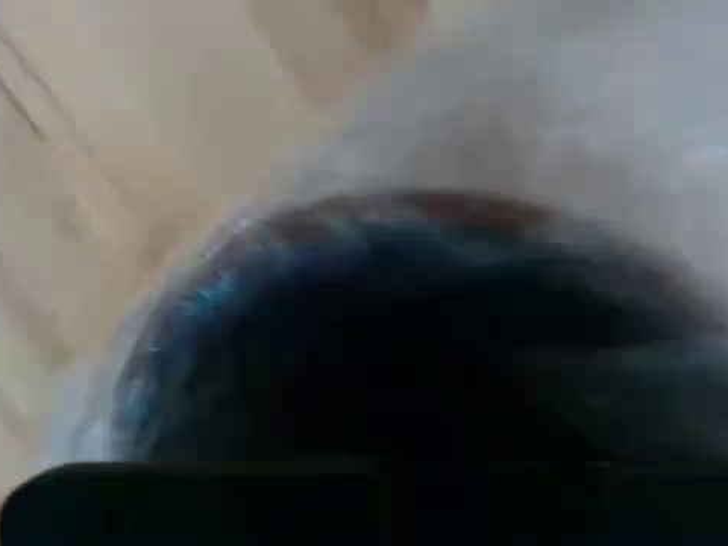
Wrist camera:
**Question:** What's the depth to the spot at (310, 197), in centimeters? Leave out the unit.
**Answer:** 15.4

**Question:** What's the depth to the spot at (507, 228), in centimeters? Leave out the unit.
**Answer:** 14.3

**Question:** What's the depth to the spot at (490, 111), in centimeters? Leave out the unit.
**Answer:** 13.7

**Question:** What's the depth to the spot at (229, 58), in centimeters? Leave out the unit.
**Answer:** 14.8

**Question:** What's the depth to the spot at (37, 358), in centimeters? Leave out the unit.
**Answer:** 19.3

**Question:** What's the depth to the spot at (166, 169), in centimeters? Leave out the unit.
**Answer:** 16.2

